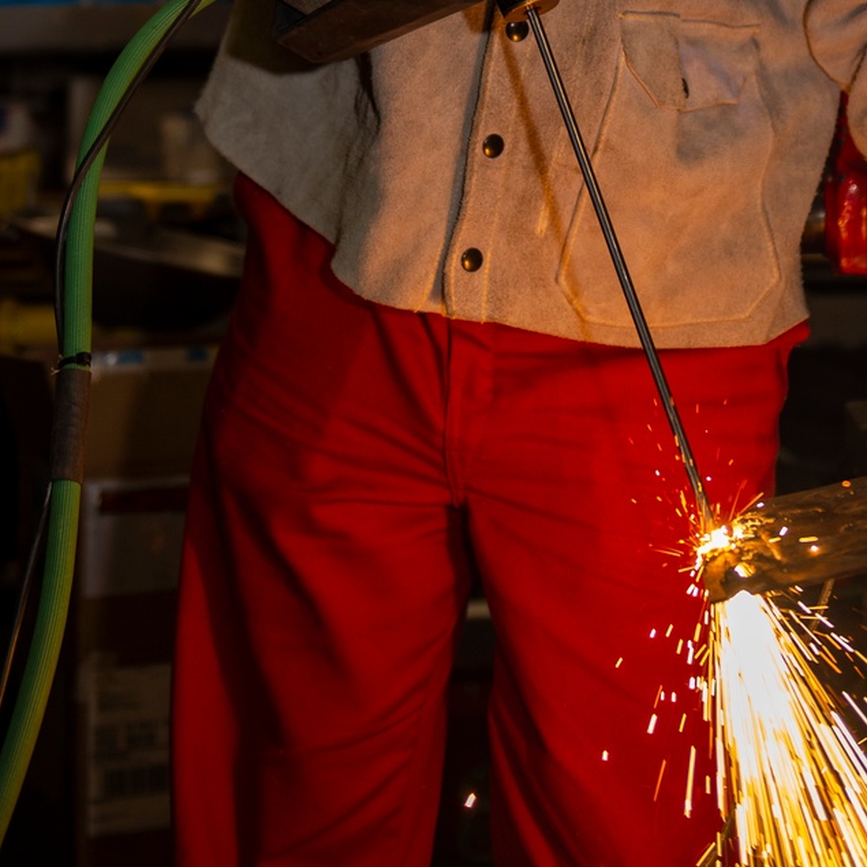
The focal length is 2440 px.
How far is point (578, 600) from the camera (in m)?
1.64
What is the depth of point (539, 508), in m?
1.64
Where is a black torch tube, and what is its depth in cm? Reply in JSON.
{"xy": [620, 273], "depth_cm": 151.5}
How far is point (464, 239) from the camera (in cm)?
163.1
